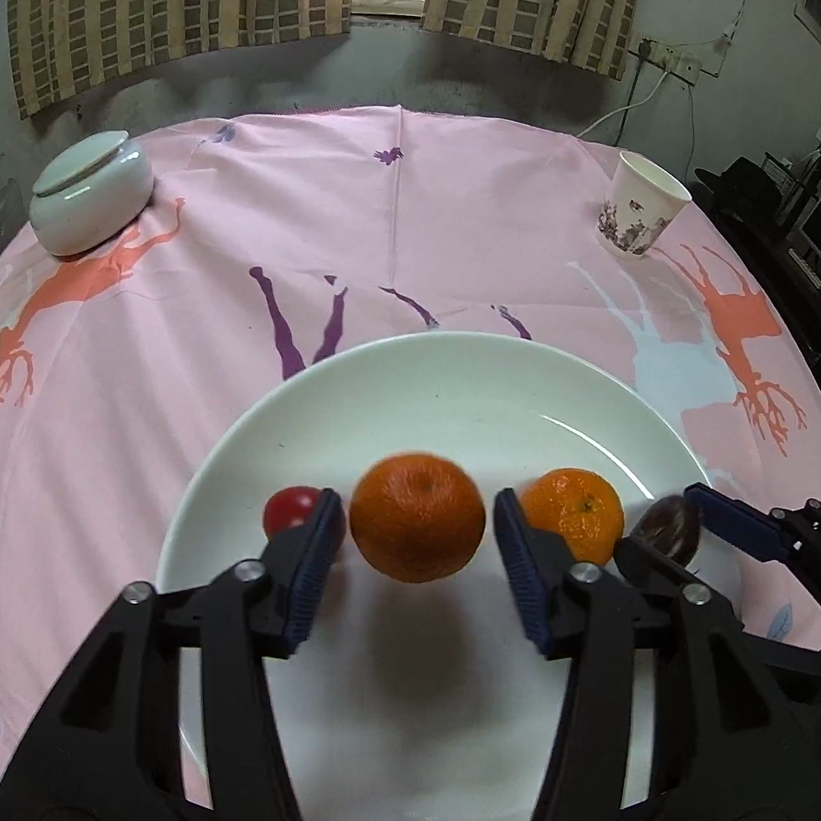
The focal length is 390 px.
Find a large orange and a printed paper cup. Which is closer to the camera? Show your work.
Large orange: pixel (417, 517), depth ~ 10.4 cm
Printed paper cup: pixel (642, 206), depth ~ 25.1 cm
Compare the depths: 10.4 < 25.1
Answer: large orange
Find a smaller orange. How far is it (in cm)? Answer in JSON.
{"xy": [572, 515], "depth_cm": 13.3}
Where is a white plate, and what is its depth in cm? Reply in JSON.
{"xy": [467, 375], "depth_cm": 18.5}
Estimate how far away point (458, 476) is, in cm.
11.6
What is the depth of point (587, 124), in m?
0.785
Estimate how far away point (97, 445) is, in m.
0.162
